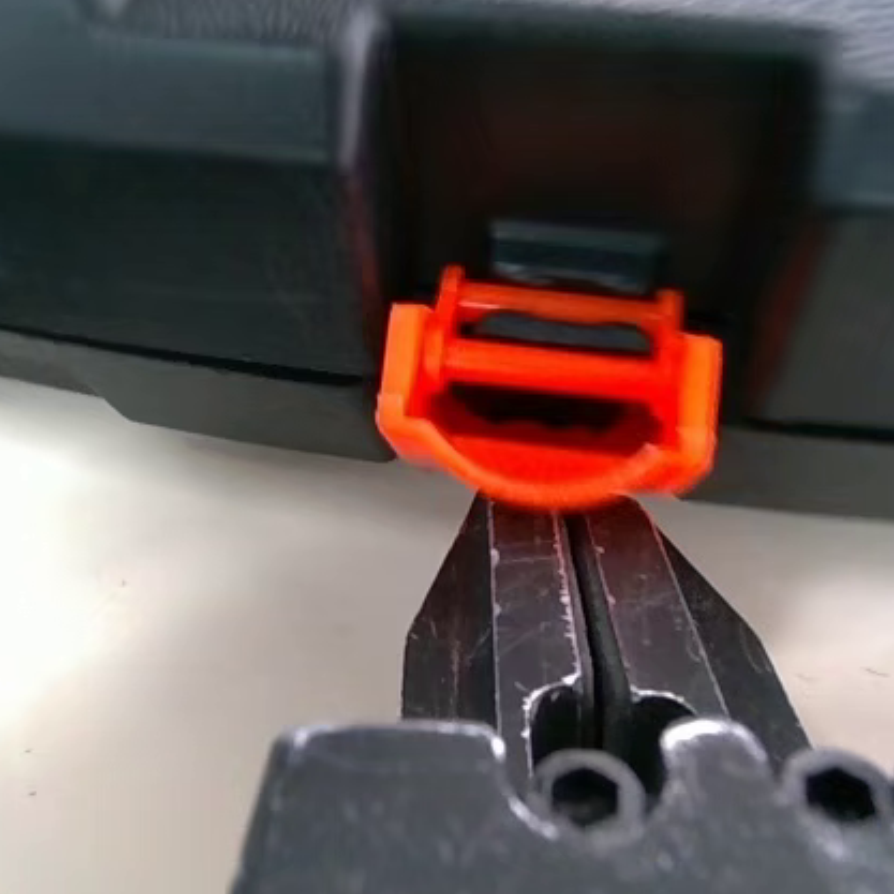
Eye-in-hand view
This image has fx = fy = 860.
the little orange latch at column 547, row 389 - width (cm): 1.9
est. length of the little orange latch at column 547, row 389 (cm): 2.8
